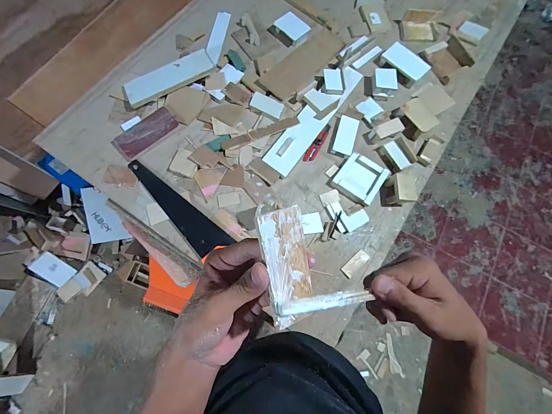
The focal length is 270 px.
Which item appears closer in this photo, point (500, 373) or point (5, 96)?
point (5, 96)

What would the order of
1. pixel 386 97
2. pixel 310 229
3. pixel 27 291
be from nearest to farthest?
pixel 310 229 < pixel 386 97 < pixel 27 291

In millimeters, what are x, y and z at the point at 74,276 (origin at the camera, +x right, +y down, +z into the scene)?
(-1030, 353, 1363)

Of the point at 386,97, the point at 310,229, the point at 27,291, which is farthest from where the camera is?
the point at 27,291

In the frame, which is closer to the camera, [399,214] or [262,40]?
[399,214]

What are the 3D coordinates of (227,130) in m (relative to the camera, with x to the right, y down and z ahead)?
(-0.161, -0.253, 0.888)

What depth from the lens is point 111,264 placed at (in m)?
1.423

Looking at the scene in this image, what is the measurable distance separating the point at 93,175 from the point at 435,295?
937 millimetres

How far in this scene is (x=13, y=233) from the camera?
4.196 ft

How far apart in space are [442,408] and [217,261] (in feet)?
1.029

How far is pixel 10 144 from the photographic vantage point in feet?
3.649

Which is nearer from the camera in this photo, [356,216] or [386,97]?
[356,216]

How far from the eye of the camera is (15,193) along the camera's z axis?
128.3 centimetres

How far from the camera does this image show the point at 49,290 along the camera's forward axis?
1350mm

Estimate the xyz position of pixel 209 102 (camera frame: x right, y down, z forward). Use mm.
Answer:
(-228, -358, 910)

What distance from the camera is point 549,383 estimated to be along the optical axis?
1.304 m

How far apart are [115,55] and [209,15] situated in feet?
2.109

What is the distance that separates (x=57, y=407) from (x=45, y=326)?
0.366 meters

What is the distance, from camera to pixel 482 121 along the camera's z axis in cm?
162.6

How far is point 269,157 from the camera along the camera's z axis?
2.844ft

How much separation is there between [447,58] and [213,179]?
0.965 meters

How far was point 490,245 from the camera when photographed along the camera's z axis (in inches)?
55.82

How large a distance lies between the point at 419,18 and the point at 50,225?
189.5 cm
